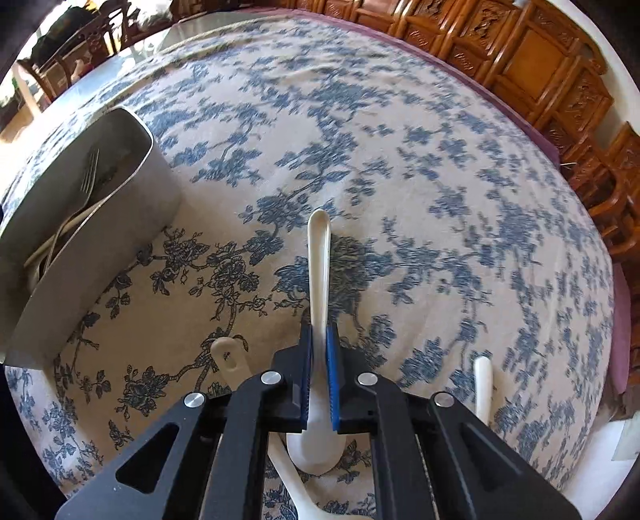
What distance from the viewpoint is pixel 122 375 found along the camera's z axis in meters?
0.107

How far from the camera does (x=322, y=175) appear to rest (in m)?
0.171

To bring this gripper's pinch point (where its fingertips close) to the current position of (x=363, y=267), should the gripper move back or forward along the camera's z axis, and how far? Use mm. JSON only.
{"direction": "forward", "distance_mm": 20}

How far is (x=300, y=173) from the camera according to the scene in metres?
0.169

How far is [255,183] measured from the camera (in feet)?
0.533

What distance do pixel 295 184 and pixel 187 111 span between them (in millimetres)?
161

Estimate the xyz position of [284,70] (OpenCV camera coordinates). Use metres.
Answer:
(-0.042, -0.248, 0.230)

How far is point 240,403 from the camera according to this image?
0.216 ft

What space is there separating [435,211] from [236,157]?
0.526 ft

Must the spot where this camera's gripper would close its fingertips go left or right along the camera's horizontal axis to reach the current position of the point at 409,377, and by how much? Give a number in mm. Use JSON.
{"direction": "right", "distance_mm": 52}

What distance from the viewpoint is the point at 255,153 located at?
0.173 m

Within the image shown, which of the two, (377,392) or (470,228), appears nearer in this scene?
(377,392)

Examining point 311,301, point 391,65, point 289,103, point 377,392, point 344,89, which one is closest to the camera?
point 377,392

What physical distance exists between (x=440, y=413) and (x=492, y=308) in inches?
5.12

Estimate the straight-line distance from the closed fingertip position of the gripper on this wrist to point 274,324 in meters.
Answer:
0.026

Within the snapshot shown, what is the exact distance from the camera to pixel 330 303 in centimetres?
14.0

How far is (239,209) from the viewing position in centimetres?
15.4

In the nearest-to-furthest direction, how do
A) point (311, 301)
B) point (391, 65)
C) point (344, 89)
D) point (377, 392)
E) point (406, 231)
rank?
point (377, 392) < point (311, 301) < point (406, 231) < point (344, 89) < point (391, 65)

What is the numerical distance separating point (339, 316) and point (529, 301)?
0.579 feet

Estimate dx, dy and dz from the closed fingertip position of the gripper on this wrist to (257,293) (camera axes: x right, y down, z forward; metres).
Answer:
(-0.036, -0.023, 0.008)

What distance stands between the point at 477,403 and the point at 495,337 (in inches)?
2.00

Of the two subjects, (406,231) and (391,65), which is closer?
(406,231)

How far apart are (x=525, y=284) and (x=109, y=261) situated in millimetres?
322

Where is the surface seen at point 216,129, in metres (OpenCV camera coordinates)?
(-0.091, -0.126, 0.181)

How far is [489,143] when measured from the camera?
0.231m

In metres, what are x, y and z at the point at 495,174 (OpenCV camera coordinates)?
(0.197, -0.106, 0.207)

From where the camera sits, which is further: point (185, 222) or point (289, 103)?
point (289, 103)
